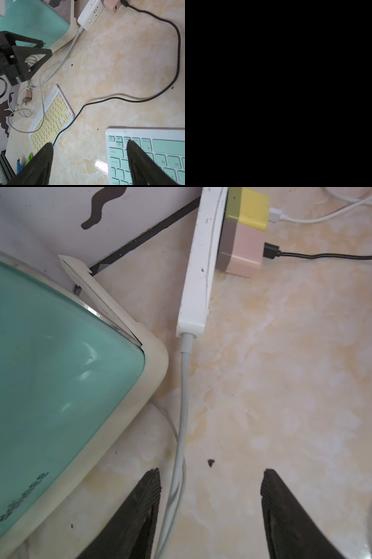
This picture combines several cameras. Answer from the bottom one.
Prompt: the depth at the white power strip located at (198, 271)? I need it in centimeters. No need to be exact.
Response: 19

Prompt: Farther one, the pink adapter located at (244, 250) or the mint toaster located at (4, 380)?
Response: pink adapter

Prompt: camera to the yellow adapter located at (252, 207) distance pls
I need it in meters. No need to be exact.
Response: 0.21

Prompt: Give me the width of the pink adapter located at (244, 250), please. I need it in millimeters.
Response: 44

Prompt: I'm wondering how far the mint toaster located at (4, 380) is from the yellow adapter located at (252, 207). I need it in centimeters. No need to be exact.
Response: 24

